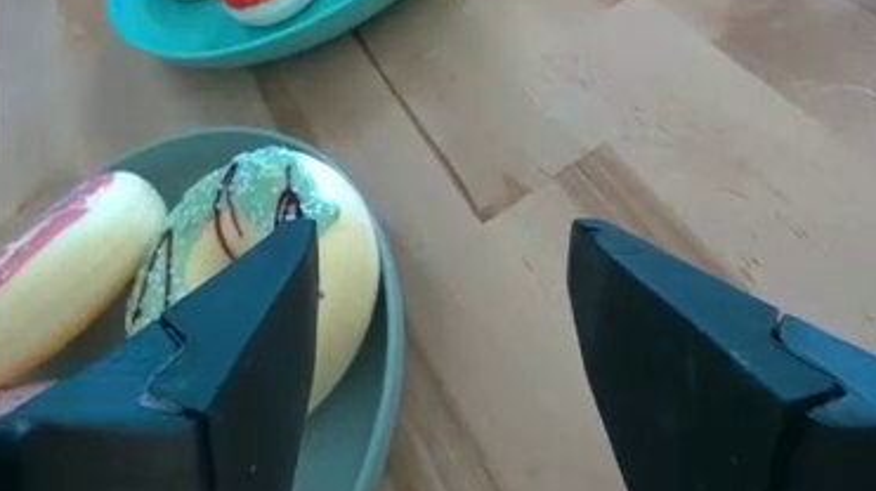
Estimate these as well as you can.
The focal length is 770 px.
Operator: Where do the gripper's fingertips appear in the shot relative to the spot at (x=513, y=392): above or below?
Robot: In the shot, the gripper's fingertips are above the spot at (x=513, y=392).
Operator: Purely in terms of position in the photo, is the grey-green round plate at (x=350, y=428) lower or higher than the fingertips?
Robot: In the photo, the grey-green round plate at (x=350, y=428) appears lower than the fingertips.
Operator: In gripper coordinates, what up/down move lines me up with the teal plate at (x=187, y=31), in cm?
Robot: Shift 2 cm down.
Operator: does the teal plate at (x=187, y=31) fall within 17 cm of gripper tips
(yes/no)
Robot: no
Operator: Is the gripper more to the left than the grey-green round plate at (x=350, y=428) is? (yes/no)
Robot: no
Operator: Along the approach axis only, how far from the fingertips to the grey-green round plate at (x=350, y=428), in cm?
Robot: About 7 cm along the axis.
